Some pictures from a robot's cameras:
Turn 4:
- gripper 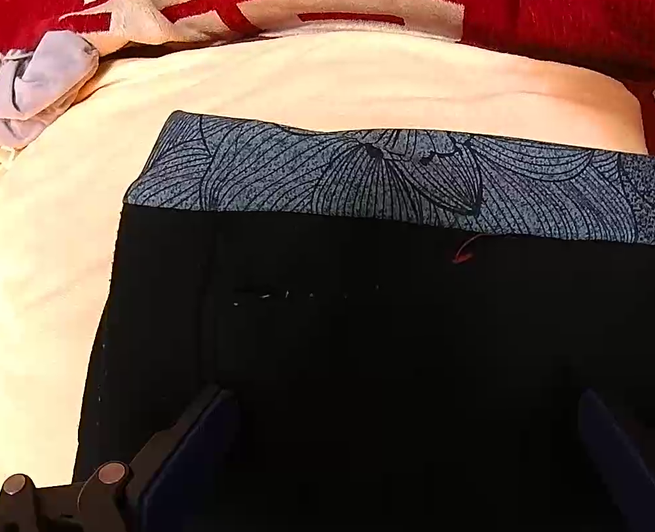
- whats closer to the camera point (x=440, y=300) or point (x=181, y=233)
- point (x=440, y=300)
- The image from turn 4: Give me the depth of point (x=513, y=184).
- ~13.3 cm
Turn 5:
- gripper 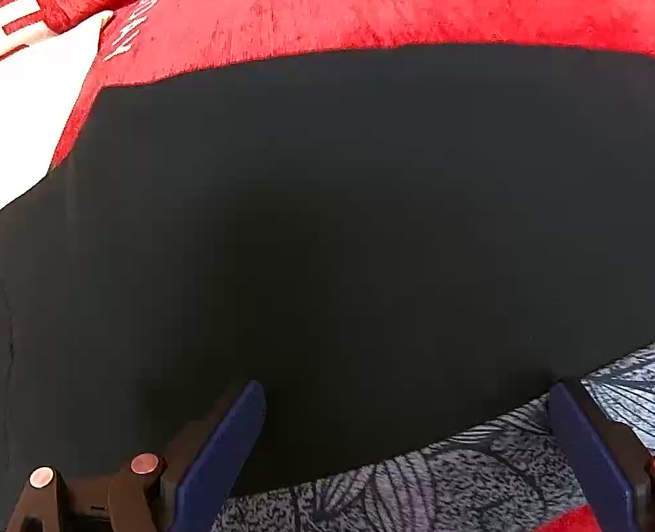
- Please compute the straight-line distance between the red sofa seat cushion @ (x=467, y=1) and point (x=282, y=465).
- ~24.9 cm
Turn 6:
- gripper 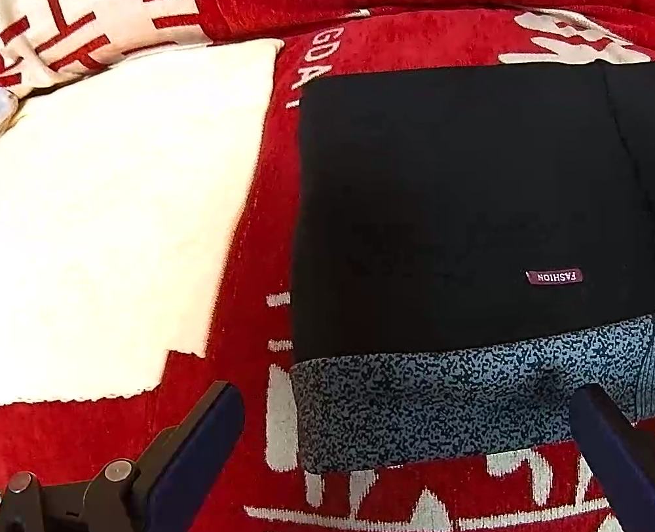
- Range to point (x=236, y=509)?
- ~17.0 cm
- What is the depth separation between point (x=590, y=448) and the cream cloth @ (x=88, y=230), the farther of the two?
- ~19.6 cm
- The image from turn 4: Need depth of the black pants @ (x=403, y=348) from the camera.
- ~11.6 cm
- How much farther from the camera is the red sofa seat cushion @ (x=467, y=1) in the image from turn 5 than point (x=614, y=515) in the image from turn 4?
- 11.1 cm
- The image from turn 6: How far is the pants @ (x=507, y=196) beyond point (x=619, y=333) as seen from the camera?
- ~3.6 cm
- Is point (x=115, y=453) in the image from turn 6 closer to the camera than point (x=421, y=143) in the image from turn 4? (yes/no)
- no
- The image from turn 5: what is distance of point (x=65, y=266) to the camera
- ~13.8 cm
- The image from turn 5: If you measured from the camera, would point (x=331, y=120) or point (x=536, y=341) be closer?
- point (x=536, y=341)
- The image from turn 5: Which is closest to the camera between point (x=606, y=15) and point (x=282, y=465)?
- point (x=282, y=465)
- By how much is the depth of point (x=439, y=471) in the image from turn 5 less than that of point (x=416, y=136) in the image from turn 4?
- 4.9 cm
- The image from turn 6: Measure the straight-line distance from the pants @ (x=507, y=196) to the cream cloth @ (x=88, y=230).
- ~28.8 cm
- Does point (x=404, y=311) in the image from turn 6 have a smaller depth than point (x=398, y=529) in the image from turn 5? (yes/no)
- no
